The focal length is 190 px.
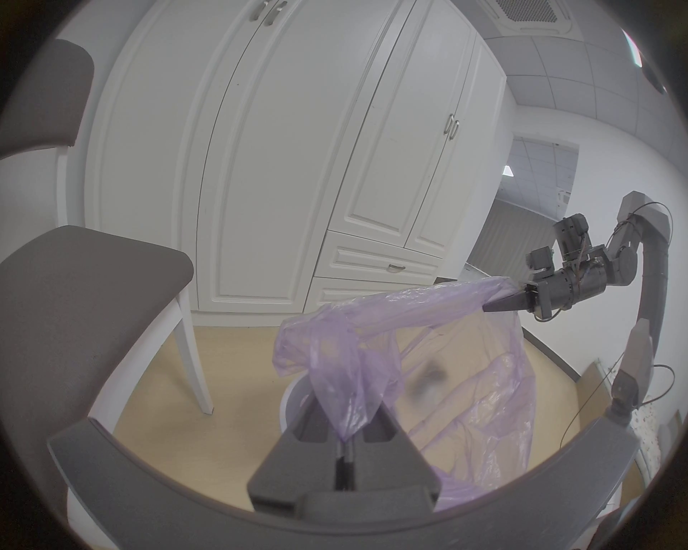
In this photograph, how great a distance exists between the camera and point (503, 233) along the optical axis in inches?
190.41

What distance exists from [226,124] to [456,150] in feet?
3.02

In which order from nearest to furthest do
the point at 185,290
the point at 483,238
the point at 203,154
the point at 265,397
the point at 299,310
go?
1. the point at 185,290
2. the point at 203,154
3. the point at 265,397
4. the point at 299,310
5. the point at 483,238

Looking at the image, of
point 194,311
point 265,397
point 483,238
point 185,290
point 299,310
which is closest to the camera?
point 185,290

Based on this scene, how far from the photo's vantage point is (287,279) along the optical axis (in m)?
0.65

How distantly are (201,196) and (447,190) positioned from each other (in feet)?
3.24

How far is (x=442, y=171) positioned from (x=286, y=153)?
0.68 metres

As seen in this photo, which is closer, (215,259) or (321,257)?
(215,259)

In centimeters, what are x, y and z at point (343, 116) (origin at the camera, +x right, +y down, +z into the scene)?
(0.0, -47.7, 44.8)

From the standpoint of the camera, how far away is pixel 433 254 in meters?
0.97

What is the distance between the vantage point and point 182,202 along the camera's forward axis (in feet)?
1.25

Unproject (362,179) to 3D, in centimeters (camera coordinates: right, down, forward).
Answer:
(6.3, -32.8, 58.5)

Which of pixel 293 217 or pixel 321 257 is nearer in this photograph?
pixel 293 217

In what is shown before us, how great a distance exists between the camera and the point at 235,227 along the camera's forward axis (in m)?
0.49

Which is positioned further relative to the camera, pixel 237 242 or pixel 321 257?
pixel 321 257

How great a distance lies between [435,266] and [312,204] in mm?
824

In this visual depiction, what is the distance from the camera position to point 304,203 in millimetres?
545

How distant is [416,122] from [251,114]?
572 mm

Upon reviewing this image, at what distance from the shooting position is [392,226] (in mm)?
749

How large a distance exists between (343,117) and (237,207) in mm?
411

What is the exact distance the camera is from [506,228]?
4725 mm

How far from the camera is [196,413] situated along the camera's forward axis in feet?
1.09

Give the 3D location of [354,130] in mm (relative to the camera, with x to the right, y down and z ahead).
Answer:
(34, -452, 485)
